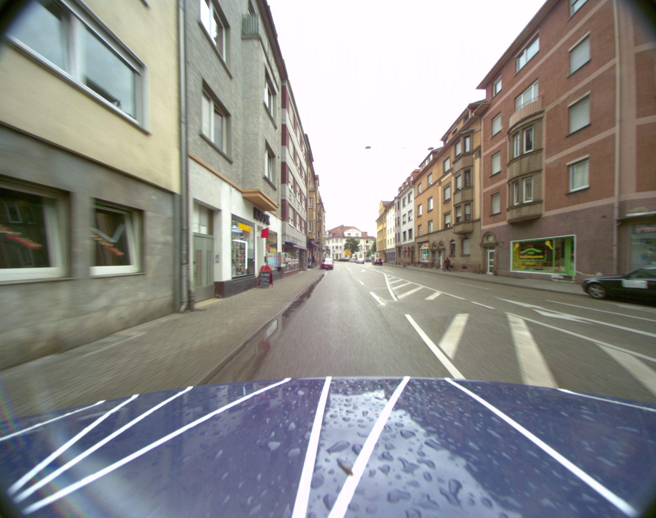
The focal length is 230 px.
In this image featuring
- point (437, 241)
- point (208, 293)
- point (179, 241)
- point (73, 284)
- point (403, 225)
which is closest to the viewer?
point (73, 284)

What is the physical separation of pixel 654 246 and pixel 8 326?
19248mm

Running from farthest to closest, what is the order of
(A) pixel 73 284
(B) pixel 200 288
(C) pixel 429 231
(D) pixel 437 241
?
(C) pixel 429 231
(D) pixel 437 241
(B) pixel 200 288
(A) pixel 73 284

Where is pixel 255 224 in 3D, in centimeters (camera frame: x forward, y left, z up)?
(1167, 362, 175)

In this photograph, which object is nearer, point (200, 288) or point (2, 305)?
point (2, 305)

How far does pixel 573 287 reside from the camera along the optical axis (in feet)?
39.8

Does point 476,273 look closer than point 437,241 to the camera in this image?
Yes

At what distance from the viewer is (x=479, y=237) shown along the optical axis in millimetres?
20979

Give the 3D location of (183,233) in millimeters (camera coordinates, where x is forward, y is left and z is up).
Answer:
(6153, 3809, 679)

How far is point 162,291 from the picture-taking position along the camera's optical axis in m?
5.63

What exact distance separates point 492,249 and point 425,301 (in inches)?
632

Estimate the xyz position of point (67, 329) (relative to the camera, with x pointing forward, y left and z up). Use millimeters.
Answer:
(3661, 4095, -1115)

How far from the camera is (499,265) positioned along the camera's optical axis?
1837 cm

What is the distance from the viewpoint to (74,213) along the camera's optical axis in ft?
12.4

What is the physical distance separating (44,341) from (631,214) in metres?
18.9

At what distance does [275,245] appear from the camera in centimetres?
1575

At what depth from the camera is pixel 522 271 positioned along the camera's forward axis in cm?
1652

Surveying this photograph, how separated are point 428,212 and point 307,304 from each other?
29.8m

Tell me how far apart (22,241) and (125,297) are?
3.87 meters

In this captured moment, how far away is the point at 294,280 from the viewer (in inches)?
644

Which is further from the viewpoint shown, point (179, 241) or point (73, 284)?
point (179, 241)

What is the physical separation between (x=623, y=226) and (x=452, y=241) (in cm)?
1591

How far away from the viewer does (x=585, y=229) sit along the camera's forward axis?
467 inches
